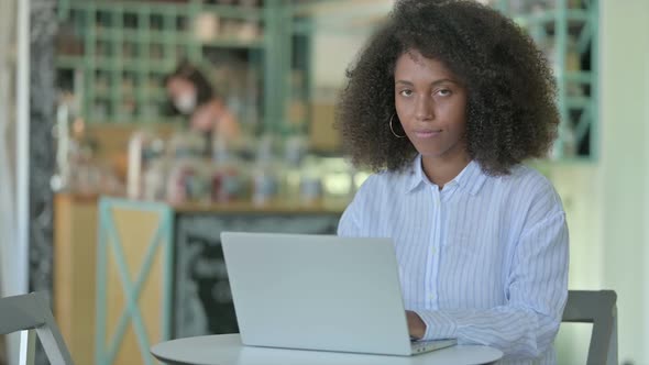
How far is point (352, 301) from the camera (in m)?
3.437
